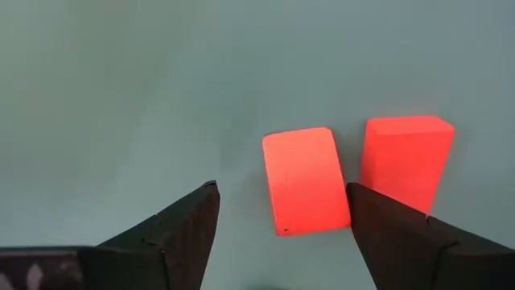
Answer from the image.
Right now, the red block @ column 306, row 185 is 0.014 meters from the gripper tips.
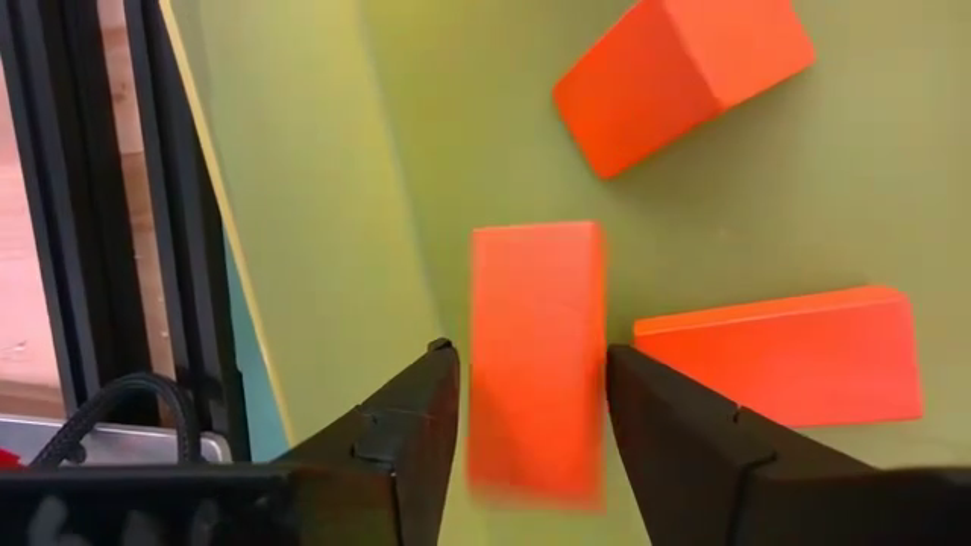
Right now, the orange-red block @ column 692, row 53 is 0.073 meters from the gripper tips.
